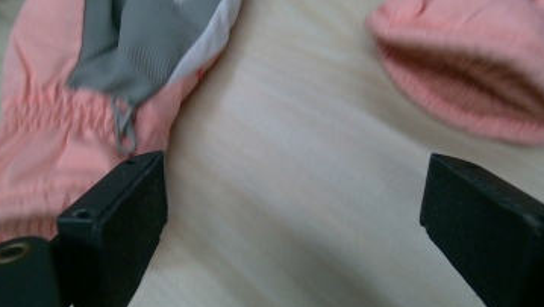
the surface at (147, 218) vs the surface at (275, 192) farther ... The surface at (275, 192)
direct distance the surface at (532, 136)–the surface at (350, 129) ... 7.8 centimetres
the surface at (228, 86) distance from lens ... 18.7 centimetres
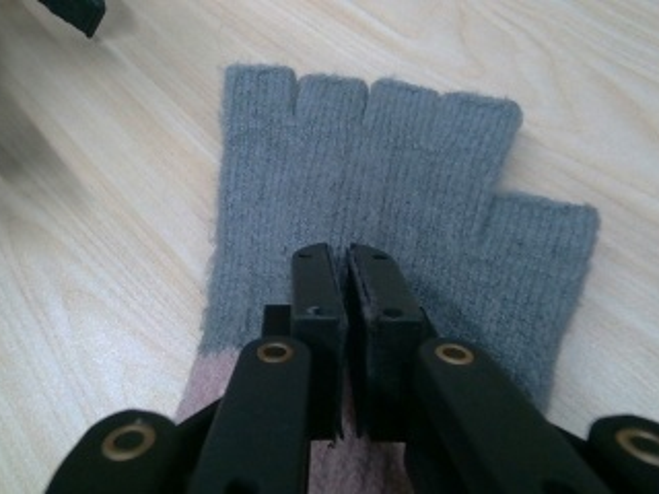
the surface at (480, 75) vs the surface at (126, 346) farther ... The surface at (480, 75)
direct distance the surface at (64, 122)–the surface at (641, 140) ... 21.6 centimetres
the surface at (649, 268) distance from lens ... 14.2 centimetres
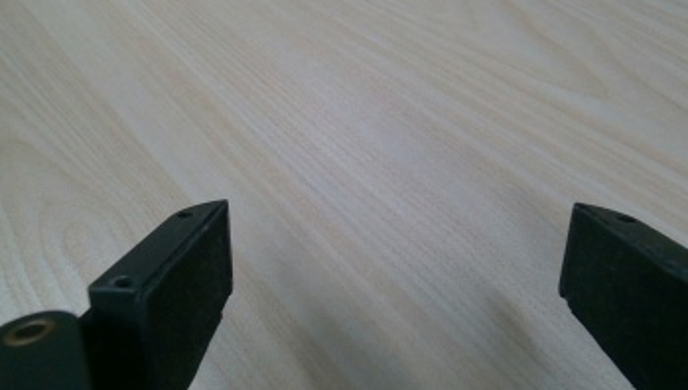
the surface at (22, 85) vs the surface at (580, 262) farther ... The surface at (22, 85)
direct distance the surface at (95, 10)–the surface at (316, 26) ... 10.3 centimetres
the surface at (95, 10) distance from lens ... 19.5 centimetres
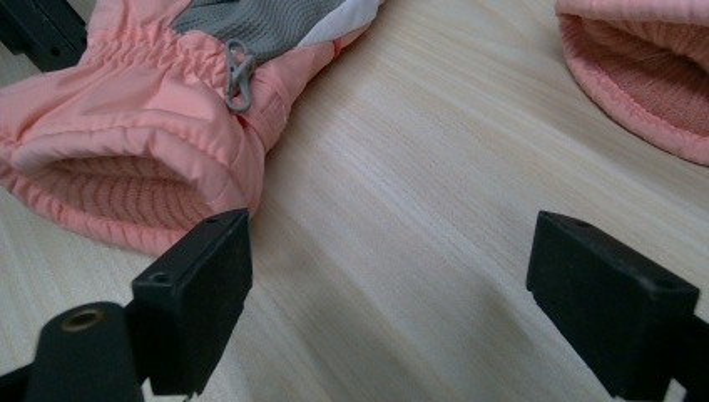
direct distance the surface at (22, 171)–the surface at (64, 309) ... 4.8 centimetres
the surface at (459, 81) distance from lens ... 15.9 centimetres
